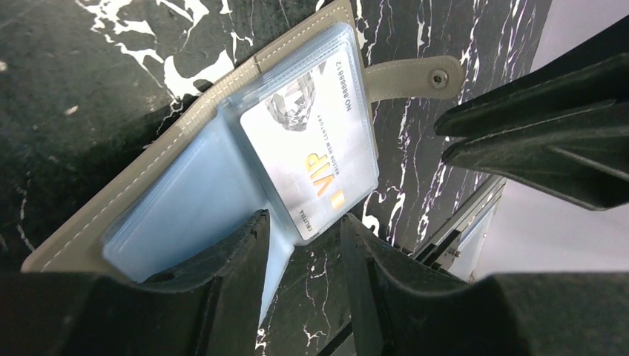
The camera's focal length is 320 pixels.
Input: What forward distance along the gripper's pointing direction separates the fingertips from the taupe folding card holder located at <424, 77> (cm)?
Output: 5.2 centimeters
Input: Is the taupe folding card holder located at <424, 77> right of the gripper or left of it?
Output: right
